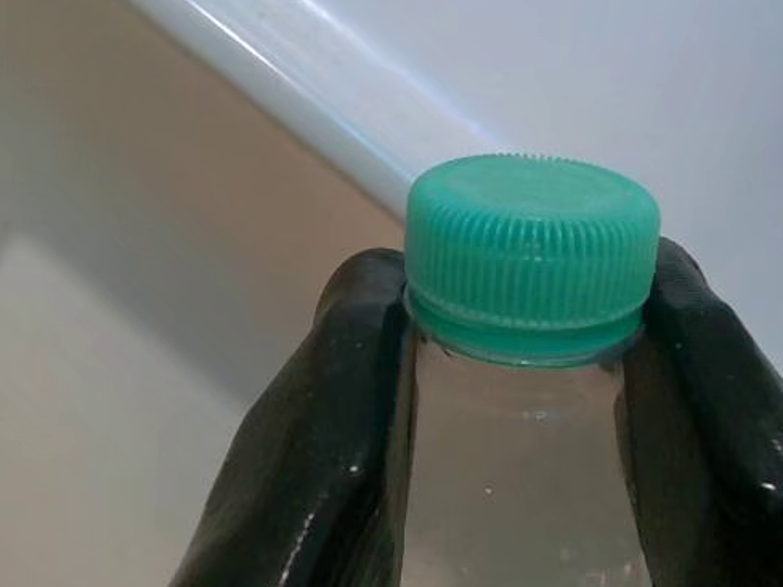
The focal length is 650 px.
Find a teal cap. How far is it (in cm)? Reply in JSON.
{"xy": [533, 257], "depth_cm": 6.6}
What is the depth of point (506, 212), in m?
0.068
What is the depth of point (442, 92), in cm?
14.8
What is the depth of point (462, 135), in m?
0.148
